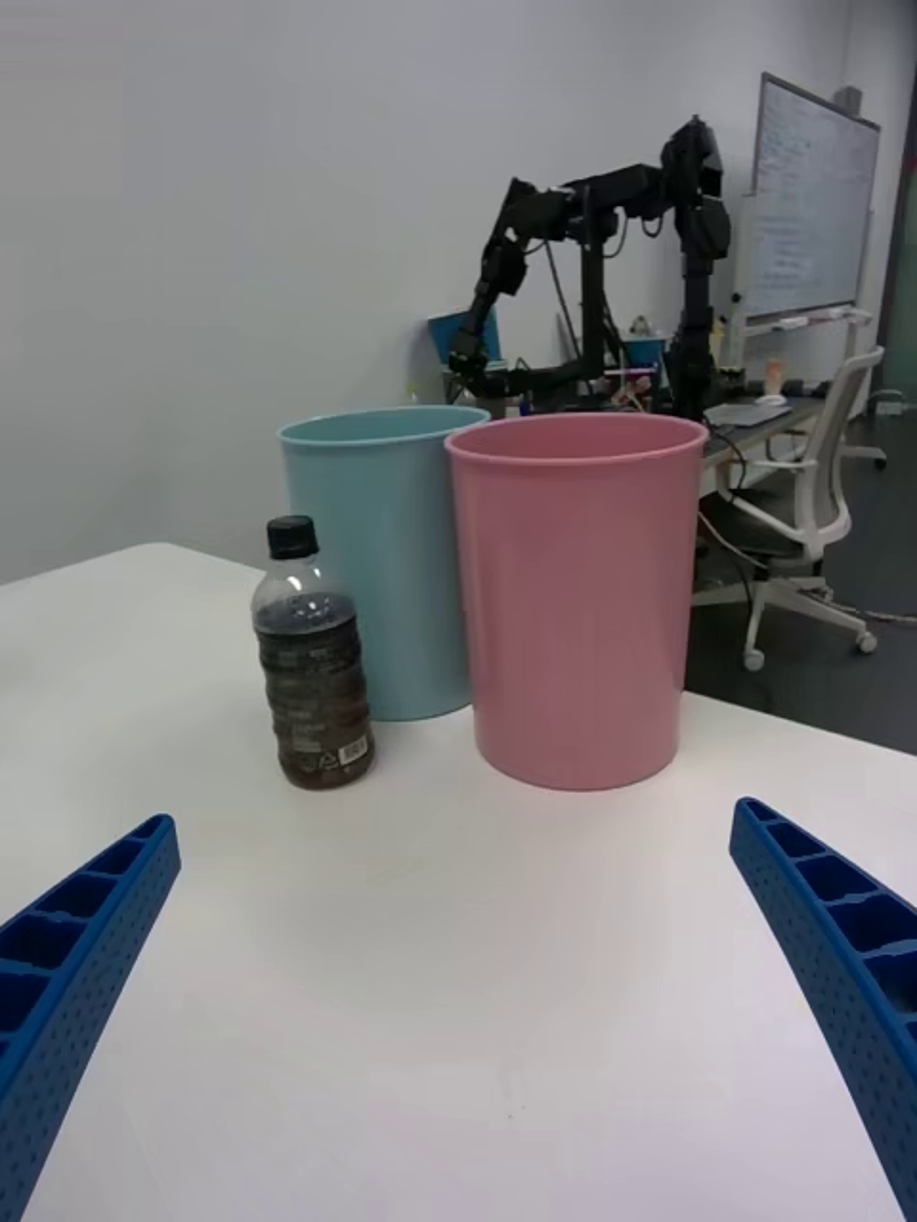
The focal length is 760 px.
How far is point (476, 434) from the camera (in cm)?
52.4
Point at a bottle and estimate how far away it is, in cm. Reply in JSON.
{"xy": [314, 653], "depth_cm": 47.6}
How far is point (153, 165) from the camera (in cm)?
149.4
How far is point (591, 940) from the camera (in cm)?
38.2
